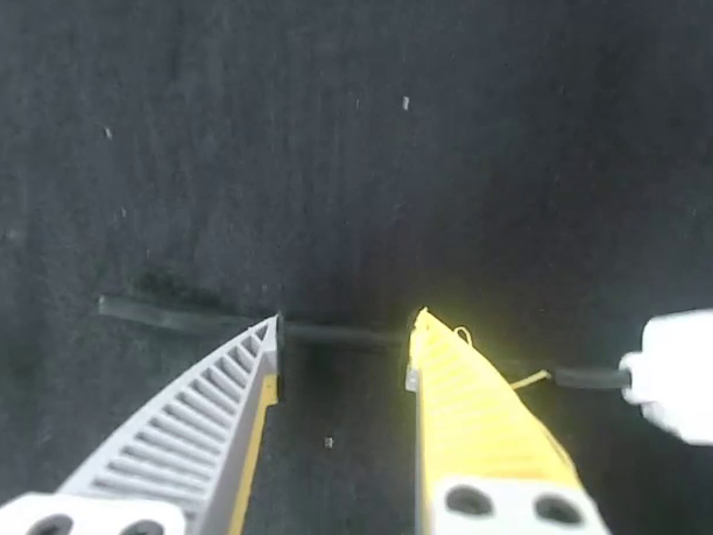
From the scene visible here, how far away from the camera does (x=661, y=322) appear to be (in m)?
0.138

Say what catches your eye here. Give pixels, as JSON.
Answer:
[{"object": "black cord", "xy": [189, 319]}]

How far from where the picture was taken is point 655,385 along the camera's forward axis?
0.132 metres

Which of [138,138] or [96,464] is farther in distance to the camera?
[138,138]

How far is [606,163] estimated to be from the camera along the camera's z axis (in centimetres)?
13.9

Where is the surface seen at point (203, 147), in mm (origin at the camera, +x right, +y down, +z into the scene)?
(-38, -29, 129)

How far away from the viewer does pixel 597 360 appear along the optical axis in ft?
0.469

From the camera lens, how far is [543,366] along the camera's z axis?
0.463 feet

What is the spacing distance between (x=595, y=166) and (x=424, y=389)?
0.270ft

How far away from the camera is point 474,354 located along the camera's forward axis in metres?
0.105

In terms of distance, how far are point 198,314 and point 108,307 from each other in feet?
0.070

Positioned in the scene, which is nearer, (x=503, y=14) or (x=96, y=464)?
(x=96, y=464)

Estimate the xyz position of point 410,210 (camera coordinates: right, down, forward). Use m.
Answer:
(0.014, -0.015, 0.135)

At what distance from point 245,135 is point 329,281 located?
42 mm

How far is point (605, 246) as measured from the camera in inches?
5.55

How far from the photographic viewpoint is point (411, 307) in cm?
13.7

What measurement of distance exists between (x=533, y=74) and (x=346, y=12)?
0.050 m
